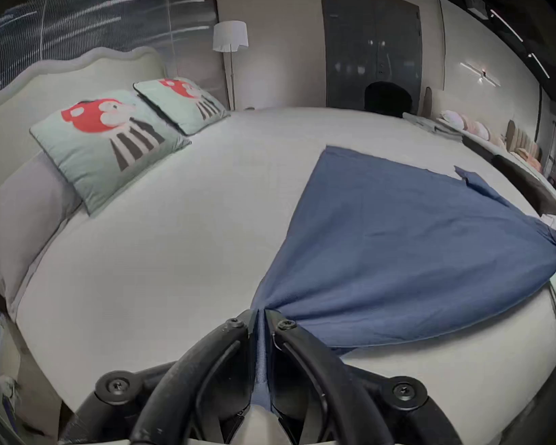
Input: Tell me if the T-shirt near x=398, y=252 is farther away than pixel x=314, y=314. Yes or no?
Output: yes
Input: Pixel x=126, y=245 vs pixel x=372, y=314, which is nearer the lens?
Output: pixel x=372, y=314
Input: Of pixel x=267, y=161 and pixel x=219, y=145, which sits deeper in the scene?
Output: pixel x=219, y=145
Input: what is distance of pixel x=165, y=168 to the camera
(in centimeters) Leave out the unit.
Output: 44.2
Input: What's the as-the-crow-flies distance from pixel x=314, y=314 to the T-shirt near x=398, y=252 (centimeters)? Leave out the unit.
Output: 13.2
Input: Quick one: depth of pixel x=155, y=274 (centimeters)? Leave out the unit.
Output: 19.6
